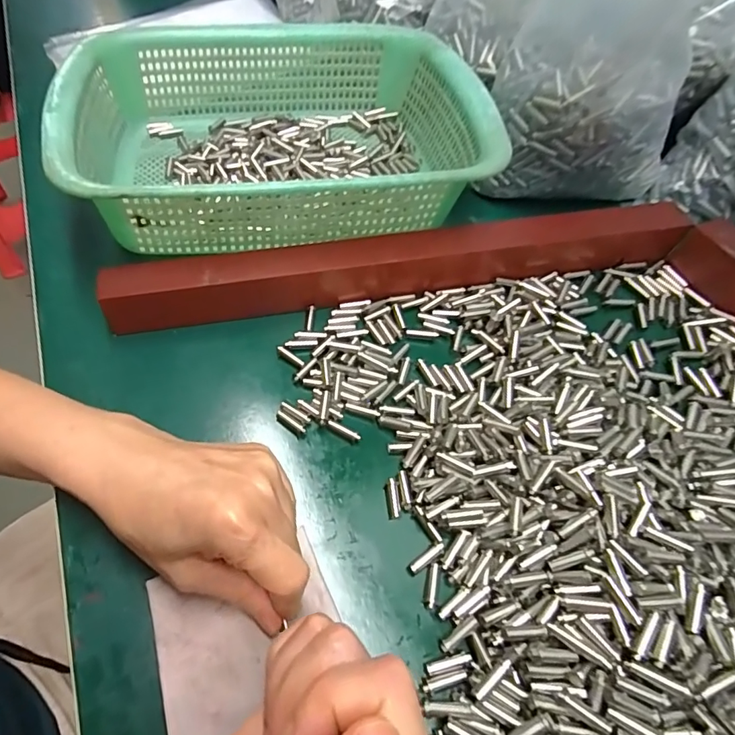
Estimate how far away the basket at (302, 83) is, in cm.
36.8
